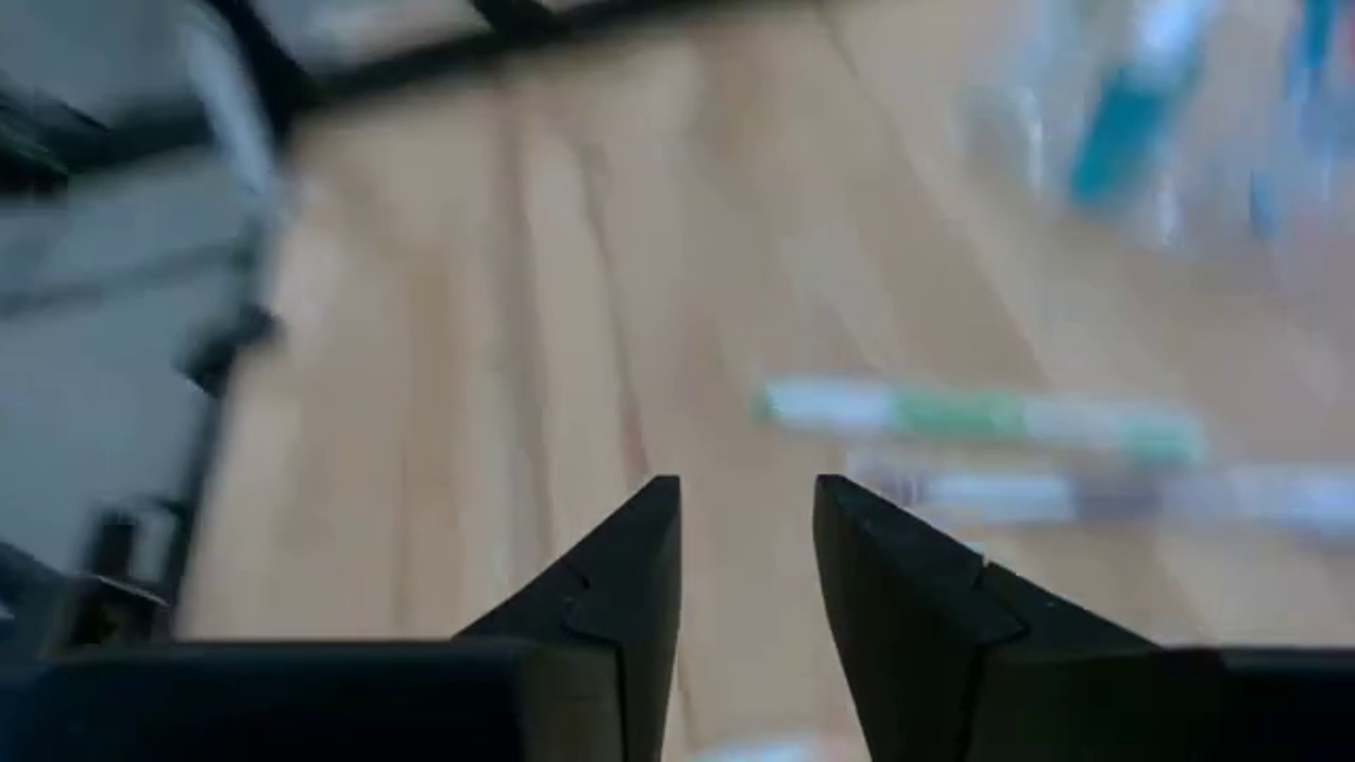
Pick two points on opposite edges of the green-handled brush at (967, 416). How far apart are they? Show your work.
Real size ≈ 19.1 cm
Opposite edges: (757, 395), (1205, 441)
Size in pixels = sqrt((1205 - 757)^2 + (441 - 395)^2) = 450 px
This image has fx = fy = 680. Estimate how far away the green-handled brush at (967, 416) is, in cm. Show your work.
Distance = focal length * real size / size in pixels = 680 * 19.1 / 450 = 28.9 cm
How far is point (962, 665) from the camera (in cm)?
6.1
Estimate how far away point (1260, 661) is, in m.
0.03
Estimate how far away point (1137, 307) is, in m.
0.33
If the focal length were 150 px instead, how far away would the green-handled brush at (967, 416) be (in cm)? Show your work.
Distance = focal length * real size / size in pixels = 150 * 19.1 / 450 = 6.4 cm
